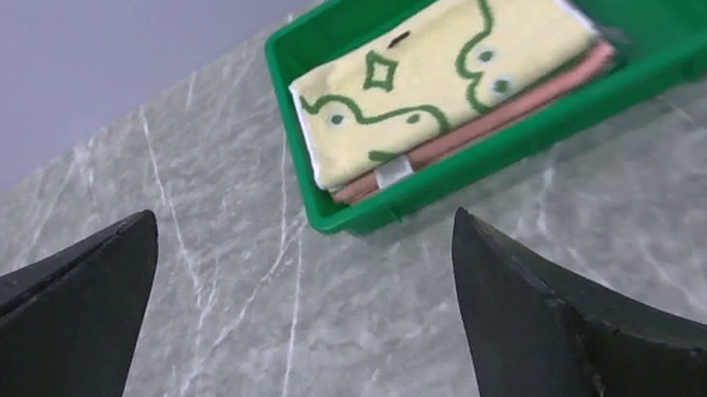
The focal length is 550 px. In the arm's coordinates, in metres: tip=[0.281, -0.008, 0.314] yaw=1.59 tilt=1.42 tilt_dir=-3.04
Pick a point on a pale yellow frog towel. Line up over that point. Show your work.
Pale yellow frog towel: pixel (504, 28)
Going straight down, the gripper lands at: (529, 381)
Offset right in the image ≈ 0.038 m, ignoring height (the point only appears left of the landing spot because of the viewpoint)
Offset up in the image ≈ 0.264 m
Image right, in the arm's axes = (cos(yaw), sin(yaw)) = (cos(1.59), sin(1.59)) = (-0.019, 1.000)
Image up, in the arm's axes = (-sin(yaw), cos(yaw)) = (-1.000, -0.019)
Move = offset right × image right + offset up × image up = 0.038 × (-0.019, 1.000) + 0.264 × (-1.000, -0.019) = (-0.265, 0.033) m
Target = tip + move = (0.281, -0.008) + (-0.265, 0.033) = (0.016, 0.025) m
Length of the move = √((-0.265)² + 0.033²) = 0.267 m
Lined up to begin with (within 0.02 m)? 0.267 ≥ 0.02, so no
